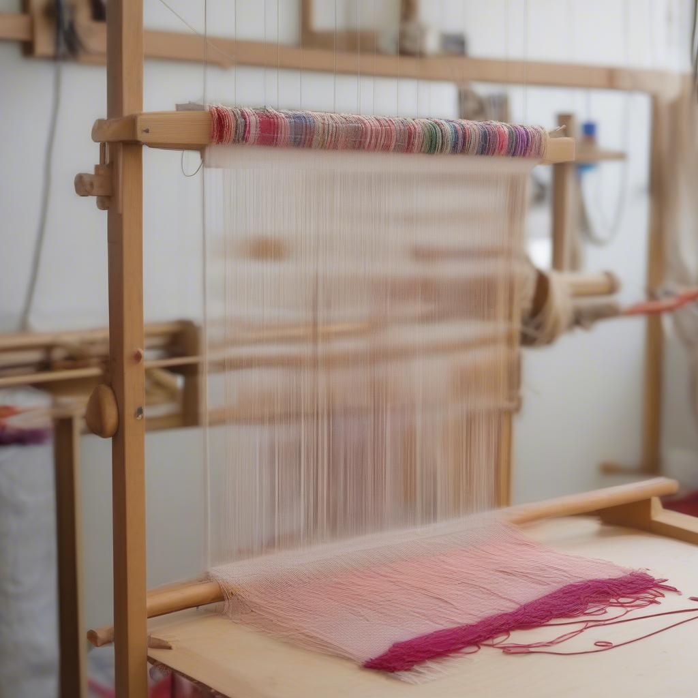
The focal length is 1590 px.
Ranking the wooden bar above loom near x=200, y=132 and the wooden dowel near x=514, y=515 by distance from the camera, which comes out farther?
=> the wooden dowel
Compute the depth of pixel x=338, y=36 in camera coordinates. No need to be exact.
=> 322 centimetres
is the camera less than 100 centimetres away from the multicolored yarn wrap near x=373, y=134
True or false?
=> false
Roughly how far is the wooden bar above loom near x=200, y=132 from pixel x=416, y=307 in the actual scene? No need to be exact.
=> 45 centimetres
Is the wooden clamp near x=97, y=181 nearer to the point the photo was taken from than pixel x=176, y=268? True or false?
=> true
